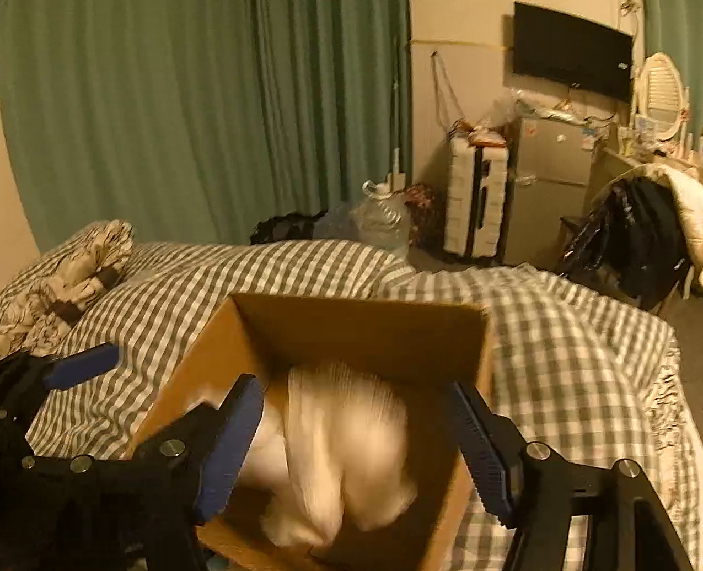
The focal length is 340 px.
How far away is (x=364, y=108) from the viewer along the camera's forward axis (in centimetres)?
182.1

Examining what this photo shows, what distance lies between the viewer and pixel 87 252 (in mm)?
441

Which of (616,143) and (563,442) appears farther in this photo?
(616,143)

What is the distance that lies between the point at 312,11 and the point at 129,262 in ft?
6.08

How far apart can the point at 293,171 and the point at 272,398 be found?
2013mm

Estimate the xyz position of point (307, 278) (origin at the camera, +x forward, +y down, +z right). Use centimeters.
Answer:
(40.9, -0.8, -5.3)

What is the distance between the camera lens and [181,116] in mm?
1203

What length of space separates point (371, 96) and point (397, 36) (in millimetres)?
407

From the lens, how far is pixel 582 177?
1.30m

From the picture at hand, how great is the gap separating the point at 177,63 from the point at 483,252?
1708mm

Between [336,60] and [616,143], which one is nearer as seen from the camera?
[616,143]

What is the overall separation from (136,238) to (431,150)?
157.7 centimetres

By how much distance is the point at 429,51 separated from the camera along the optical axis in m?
1.50

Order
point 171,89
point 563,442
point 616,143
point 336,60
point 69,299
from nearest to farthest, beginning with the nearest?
point 563,442
point 69,299
point 171,89
point 616,143
point 336,60

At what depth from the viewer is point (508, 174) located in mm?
1444

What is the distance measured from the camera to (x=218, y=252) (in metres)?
0.56

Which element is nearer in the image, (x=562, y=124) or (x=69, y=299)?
(x=69, y=299)

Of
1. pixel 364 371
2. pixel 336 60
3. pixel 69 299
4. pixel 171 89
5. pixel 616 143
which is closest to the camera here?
pixel 364 371

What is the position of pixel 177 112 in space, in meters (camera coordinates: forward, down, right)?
(1.179, -0.741, -0.742)

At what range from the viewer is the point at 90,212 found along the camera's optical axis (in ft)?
2.91

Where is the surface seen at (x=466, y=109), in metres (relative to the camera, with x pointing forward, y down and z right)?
(1.608, -0.964, 0.626)

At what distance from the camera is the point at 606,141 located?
53.26 inches

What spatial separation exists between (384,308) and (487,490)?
0.15 metres
